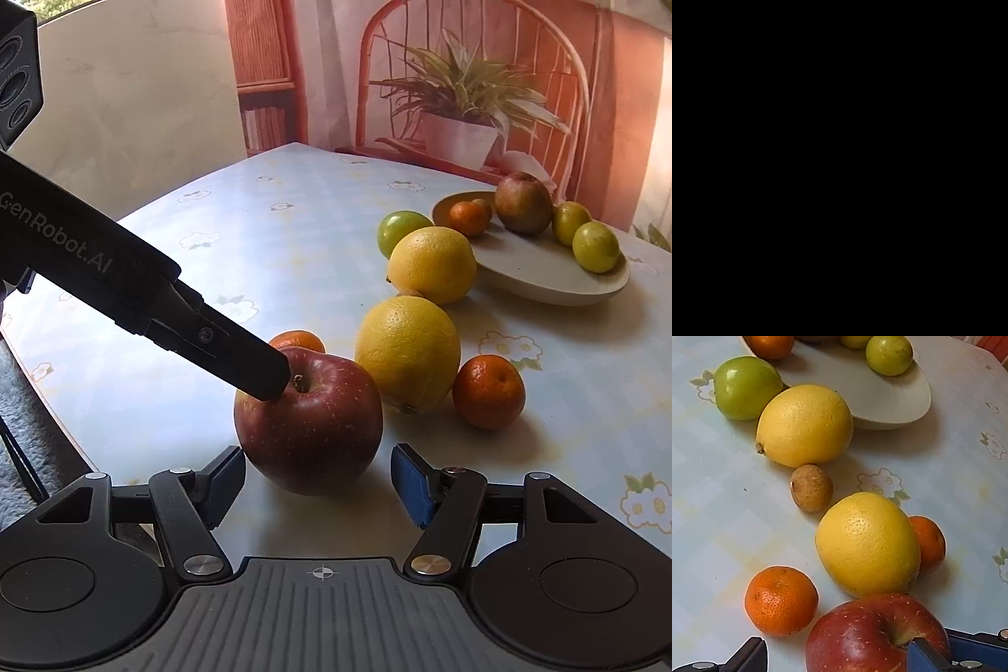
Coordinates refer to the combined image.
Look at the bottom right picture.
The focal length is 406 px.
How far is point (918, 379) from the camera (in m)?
0.379
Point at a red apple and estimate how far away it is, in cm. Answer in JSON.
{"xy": [870, 656], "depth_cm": 16.6}
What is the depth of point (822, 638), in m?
0.177
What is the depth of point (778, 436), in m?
0.237
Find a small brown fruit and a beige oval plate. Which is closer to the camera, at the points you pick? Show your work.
Small brown fruit: pixel (811, 487), depth ≈ 24.2 cm
Beige oval plate: pixel (886, 403), depth ≈ 36.0 cm
Compare the depths: 24.2 < 36.0
Answer: small brown fruit
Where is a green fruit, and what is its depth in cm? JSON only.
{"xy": [746, 388], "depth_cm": 24.1}
